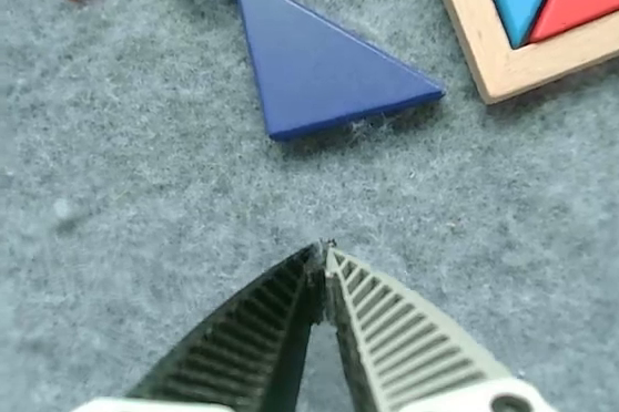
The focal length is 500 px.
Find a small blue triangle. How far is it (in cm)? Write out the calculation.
Pixel: (322, 79)
Edge pixels: (274, 139), (339, 28)
Apparent size = sqrt((339 - 274)^2 + (139 - 28)^2) = 129 px
Real size ≈ 3.3 cm
Depth = focal length * real size / apparent size = 500 * 3.3 / 129 = 12.8 cm
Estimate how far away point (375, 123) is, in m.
0.14
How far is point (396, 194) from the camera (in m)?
0.14
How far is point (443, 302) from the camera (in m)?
0.13
